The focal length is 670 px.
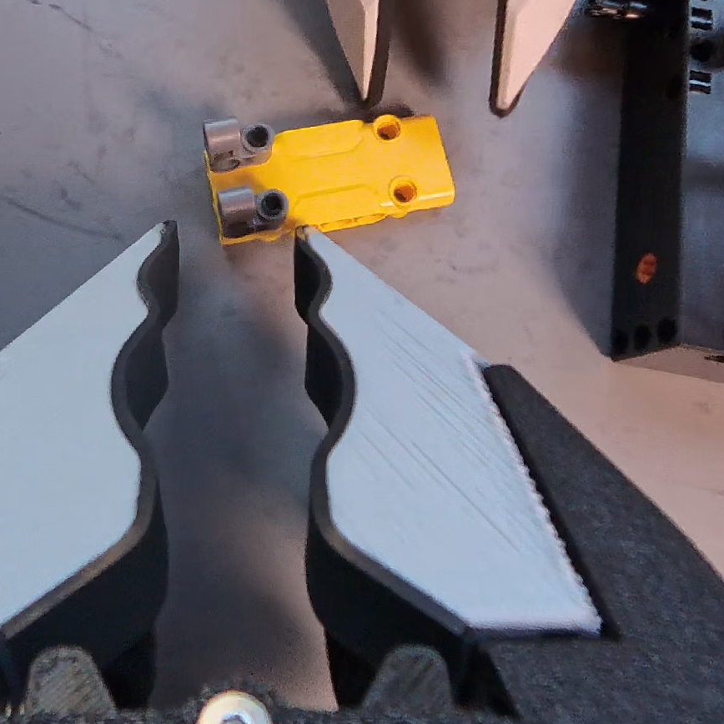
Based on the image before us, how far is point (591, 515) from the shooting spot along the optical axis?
8.1 cm

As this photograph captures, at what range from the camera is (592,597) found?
73 mm

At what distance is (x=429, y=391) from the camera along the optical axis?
0.311 feet

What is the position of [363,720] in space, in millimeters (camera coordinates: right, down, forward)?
(-1, 28, 56)

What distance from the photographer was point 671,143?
15.9 centimetres

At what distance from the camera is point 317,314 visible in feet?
0.350

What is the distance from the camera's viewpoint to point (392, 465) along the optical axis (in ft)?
0.273

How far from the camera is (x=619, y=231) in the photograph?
6.94 inches

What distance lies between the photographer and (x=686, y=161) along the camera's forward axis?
156 millimetres

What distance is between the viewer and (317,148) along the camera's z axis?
0.513ft
